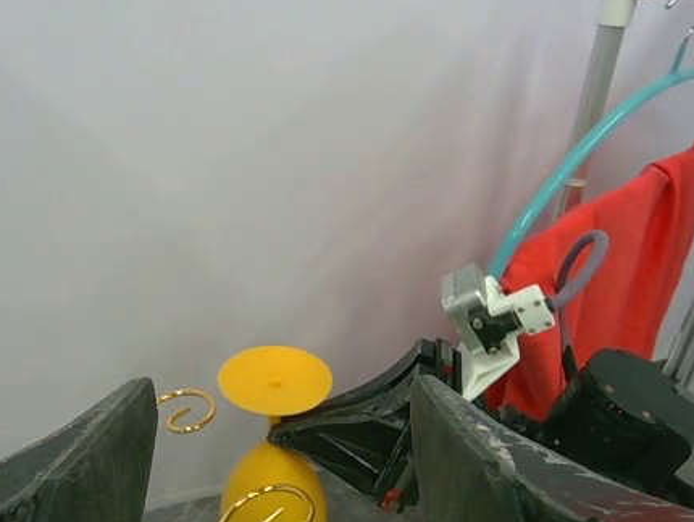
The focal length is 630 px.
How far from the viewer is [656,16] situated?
2.171 ft

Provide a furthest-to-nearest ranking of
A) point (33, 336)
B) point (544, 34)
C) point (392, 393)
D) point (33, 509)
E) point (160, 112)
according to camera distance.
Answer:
point (544, 34)
point (33, 336)
point (160, 112)
point (392, 393)
point (33, 509)

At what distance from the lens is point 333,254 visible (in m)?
0.617

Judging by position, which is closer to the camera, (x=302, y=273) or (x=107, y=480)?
(x=107, y=480)

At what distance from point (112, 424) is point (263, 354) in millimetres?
328

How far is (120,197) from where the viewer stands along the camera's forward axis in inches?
20.16

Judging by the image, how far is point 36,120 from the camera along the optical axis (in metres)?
0.461

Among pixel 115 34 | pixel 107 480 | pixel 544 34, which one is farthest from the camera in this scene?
pixel 544 34

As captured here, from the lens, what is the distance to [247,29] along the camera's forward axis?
49.4cm

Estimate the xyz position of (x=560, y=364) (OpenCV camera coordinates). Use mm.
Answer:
(155, 76, 469)

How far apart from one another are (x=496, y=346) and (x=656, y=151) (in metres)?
0.503

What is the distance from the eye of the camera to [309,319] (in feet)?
2.098

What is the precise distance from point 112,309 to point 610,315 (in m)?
0.436

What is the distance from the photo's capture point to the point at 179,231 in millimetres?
545

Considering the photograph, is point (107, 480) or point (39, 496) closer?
point (39, 496)

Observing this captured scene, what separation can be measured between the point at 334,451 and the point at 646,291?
1.151ft

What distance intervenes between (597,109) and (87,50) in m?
0.408

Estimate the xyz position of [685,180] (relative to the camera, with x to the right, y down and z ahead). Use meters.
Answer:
(0.297, -0.070, 0.588)

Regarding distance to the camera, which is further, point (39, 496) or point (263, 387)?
point (263, 387)

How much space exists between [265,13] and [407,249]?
0.268 m

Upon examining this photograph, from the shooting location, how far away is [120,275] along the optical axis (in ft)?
1.779

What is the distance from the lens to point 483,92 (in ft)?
1.983

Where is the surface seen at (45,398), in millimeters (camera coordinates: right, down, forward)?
(-287, 130, 568)
